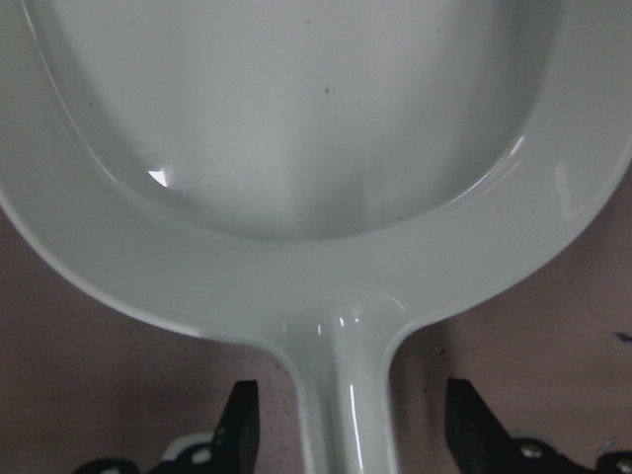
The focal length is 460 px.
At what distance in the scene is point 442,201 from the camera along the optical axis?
19.4 centimetres

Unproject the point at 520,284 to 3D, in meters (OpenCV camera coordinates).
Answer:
(0.091, 0.021, 0.206)

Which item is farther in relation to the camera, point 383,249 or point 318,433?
point 383,249

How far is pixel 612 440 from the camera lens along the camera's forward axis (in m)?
0.226

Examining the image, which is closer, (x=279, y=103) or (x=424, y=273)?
(x=424, y=273)

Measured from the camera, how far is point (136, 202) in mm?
192

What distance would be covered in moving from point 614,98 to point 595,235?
0.076m

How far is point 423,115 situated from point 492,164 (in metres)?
0.036

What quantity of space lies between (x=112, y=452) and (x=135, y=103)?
0.169 m

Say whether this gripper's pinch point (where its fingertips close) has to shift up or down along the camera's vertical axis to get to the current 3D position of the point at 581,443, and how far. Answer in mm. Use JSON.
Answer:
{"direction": "down", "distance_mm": 45}

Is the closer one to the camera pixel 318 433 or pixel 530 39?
pixel 318 433

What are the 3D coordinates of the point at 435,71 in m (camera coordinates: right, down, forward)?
(0.047, -0.066, 0.182)

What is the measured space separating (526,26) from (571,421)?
0.599 feet

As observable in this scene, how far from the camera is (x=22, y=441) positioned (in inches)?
8.90

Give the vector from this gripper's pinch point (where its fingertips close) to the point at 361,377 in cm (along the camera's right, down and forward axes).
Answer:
(0.2, -1.2, -1.2)

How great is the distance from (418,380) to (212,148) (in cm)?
14.1

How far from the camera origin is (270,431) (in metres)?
0.224

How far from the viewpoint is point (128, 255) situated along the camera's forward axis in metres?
0.163

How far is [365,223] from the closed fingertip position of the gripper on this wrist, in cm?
7.3

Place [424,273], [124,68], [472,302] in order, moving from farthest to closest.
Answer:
[124,68] > [424,273] > [472,302]

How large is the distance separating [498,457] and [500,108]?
5.12 inches

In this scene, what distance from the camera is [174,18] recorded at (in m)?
0.178

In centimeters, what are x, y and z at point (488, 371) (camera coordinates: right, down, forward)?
(8.0, 6.4, 21.7)

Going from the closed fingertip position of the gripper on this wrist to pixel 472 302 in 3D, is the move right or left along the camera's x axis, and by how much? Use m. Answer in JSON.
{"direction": "right", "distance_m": 0.035}

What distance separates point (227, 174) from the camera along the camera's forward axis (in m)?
0.191

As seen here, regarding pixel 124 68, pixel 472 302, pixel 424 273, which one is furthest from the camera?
pixel 124 68

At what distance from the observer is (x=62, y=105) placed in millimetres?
182
